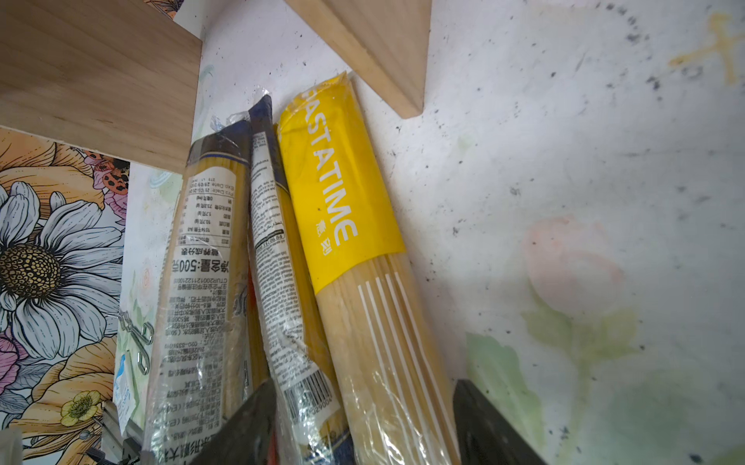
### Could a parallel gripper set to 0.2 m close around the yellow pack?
Yes.

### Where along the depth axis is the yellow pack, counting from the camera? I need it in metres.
Measured from the camera, the yellow pack is 0.149 m away.

